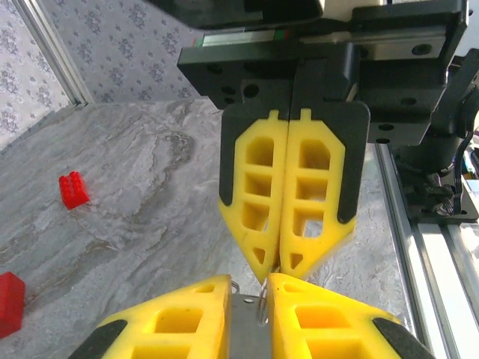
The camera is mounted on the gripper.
**How far into the scene is the red block at column 12, row 287, counting from the camera? [millimeters]**
318 mm

**How far sideways must you move the gripper to be aligned with the red block at column 12, row 287? [millimeters]**
256 mm to the left

